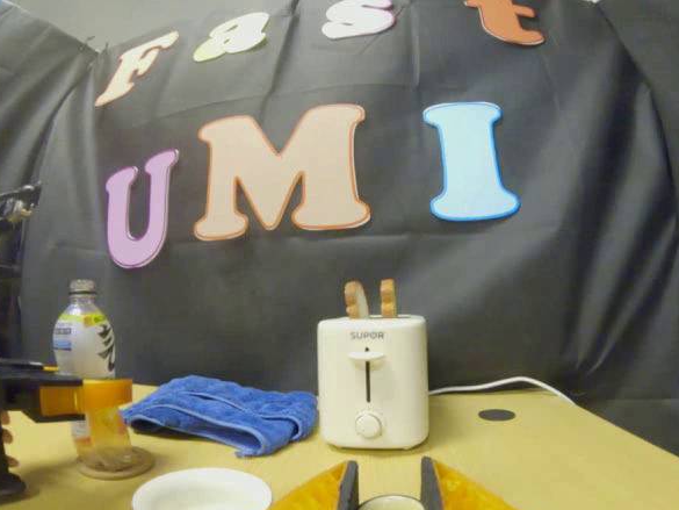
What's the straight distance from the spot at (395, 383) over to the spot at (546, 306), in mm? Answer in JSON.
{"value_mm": 409}

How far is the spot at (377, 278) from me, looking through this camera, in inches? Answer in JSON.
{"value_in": 29.1}

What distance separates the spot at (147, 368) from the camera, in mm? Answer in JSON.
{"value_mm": 823}

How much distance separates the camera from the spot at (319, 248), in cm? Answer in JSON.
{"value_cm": 76.9}

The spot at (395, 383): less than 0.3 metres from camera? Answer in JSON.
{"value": false}

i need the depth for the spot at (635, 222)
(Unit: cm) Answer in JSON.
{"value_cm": 57.5}

